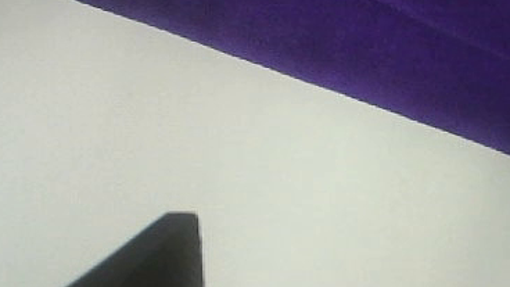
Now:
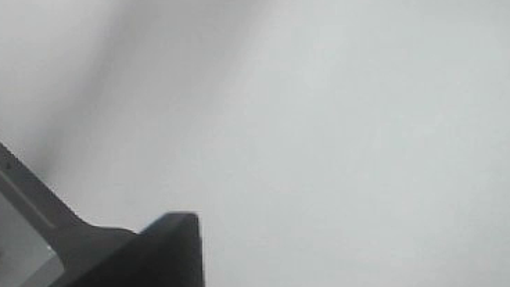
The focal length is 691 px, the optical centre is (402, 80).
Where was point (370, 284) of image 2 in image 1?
out of view
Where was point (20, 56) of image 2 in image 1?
out of view
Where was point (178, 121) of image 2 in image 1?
out of view
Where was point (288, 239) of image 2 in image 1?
out of view
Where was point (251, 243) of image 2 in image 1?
out of view
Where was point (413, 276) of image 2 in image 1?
out of view
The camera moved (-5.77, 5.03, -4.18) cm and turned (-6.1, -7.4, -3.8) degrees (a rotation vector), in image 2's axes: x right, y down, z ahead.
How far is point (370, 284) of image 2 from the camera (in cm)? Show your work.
Same point in image 1: out of view, so can't triangulate
Estimated depth ≈ 38.1 cm
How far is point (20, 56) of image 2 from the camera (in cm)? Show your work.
Same point in image 1: out of view, so can't triangulate
Estimated depth ≈ 49.7 cm
